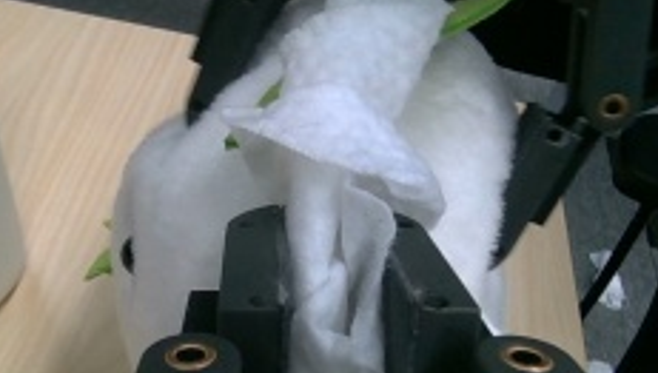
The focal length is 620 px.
For this image, determine the depth of the crumpled white wipe at x=343, y=160.
Answer:
Its depth is about 91 millimeters.
What's the depth to the spot at x=565, y=291?
Answer:
Estimated at 373 millimeters.
Does the spot at x=531, y=129 or the spot at x=58, y=24 sit farther from the camera?
Answer:
Farther: the spot at x=58, y=24
Camera distance of the spot at x=35, y=337?
Answer:
It's roughly 292 millimeters from the lens.
Please give distance of the spot at x=58, y=24 from the crumpled white wipe at x=343, y=160.
Answer:
Roughly 452 millimeters.
What is the depth value of the spot at x=27, y=112?
Answer:
398 millimeters from the camera.
Ranking the spot at x=24, y=66 and the spot at x=622, y=294 by distance from the camera, which comes out farther?
Answer:
The spot at x=622, y=294, I'd say.
Please determine how far apart the spot at x=35, y=337 and the spot at x=531, y=129 are.
Answer:
Somewhere around 261 millimeters.
